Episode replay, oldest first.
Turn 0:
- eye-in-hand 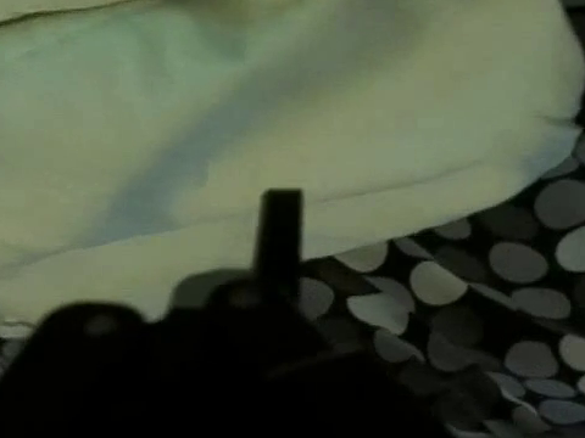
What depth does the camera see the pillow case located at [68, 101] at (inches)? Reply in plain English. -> Depth: 12.7 in.
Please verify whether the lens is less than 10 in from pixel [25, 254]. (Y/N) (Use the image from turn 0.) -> N.
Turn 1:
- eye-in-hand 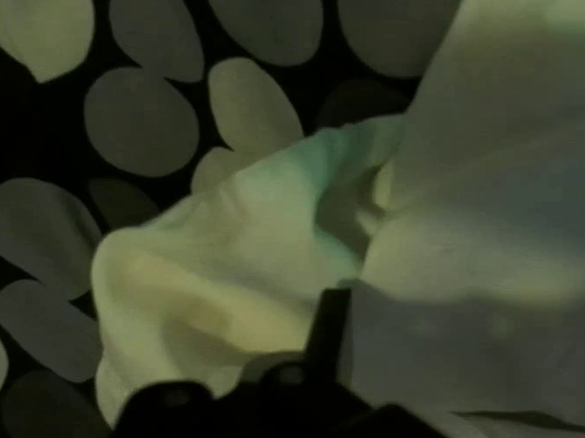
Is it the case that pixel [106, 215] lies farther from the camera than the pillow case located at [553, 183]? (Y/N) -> Y.
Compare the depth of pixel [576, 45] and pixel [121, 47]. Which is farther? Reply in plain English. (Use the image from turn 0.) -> That would be pixel [121, 47].
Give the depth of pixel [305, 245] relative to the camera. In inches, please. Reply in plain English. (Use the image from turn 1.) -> The depth is 6.2 in.
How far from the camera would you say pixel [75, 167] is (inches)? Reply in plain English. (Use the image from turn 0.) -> I'd say 13.7 in.
